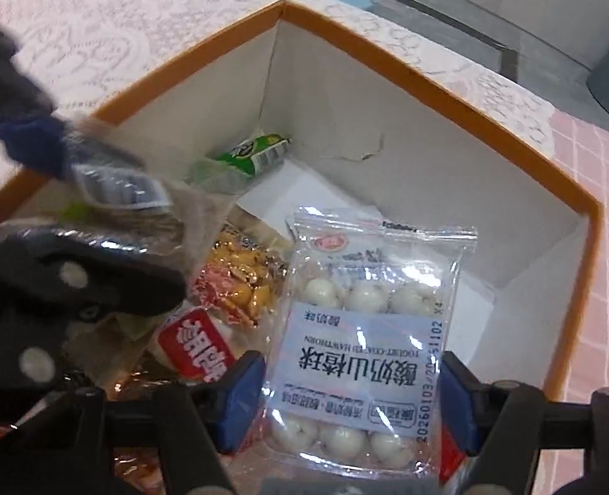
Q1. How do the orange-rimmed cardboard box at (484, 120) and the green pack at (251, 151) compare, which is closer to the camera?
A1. The orange-rimmed cardboard box

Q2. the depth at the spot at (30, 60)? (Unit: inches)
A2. Approximately 13.5 inches

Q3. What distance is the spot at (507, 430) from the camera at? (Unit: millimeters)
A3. Approximately 71 millimeters

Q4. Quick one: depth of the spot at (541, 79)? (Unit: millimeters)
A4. Approximately 1242 millimeters

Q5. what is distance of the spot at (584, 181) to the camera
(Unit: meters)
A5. Approximately 0.410 meters

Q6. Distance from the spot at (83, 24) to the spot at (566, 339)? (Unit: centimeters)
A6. Approximately 45.3 centimeters

